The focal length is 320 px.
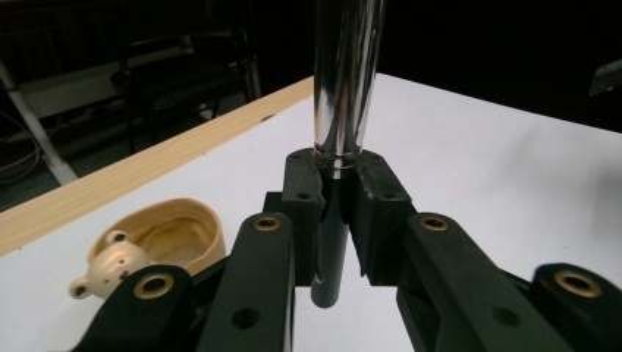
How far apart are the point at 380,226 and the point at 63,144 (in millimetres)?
1893

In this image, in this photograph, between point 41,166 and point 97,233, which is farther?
point 41,166

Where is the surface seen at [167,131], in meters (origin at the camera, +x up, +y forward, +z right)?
(0.217, 1.552, -0.693)

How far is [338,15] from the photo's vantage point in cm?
7.2

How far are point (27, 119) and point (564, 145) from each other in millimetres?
1641

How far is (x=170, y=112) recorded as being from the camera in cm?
110.9

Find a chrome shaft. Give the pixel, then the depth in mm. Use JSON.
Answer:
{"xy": [346, 72], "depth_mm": 78}

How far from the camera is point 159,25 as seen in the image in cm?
98.6

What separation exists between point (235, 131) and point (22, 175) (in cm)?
139.9

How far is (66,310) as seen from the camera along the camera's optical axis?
23.0cm

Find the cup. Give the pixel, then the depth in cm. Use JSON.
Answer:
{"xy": [176, 233], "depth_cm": 23.4}

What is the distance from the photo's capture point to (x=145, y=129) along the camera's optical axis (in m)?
1.607

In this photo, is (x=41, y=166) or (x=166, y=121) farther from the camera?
(x=41, y=166)

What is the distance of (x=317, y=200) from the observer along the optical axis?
0.264 ft

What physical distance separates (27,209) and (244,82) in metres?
1.025

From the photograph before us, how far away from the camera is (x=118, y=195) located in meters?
0.356

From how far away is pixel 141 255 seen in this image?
16.1cm

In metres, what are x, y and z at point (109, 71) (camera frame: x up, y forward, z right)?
(0.468, 1.412, -0.897)

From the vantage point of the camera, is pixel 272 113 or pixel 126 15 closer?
pixel 272 113
